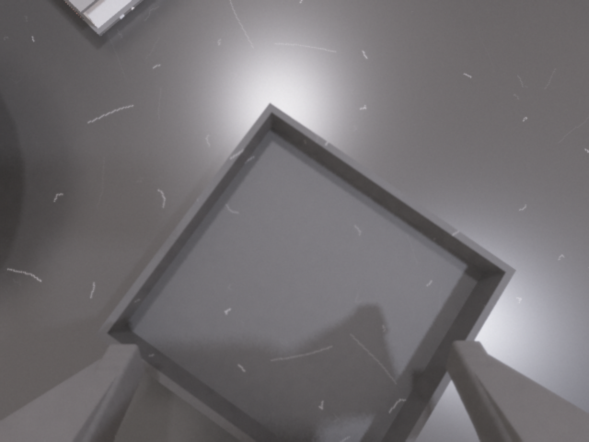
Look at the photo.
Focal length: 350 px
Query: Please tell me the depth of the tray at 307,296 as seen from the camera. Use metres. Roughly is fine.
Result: 0.12 m.
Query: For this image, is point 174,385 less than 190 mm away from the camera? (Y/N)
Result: Y.
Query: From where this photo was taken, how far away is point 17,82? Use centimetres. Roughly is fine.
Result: 12 cm.
